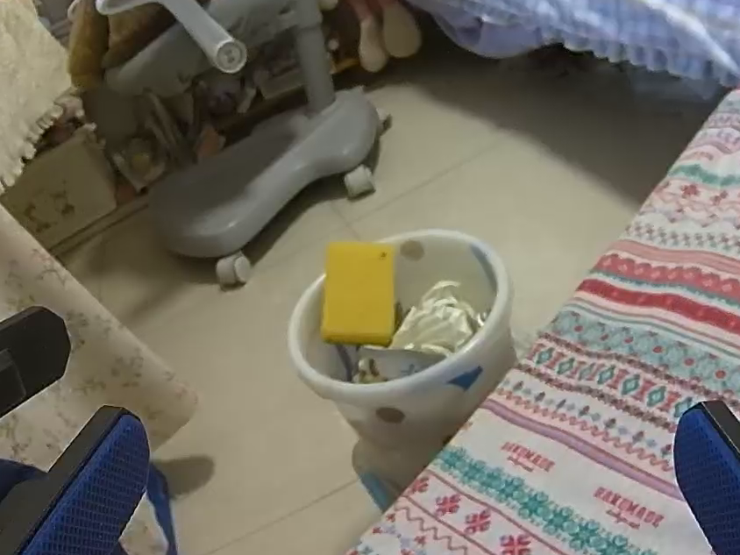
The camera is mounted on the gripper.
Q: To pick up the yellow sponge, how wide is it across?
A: Somewhere near 6.0 centimeters.
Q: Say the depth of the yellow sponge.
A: Somewhere near 52.0 centimeters.
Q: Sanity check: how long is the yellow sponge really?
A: 9.0 centimeters, roughly.
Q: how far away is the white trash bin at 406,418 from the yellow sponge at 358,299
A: ~11.5 centimeters
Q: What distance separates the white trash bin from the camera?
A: 44.9 centimeters from the camera.
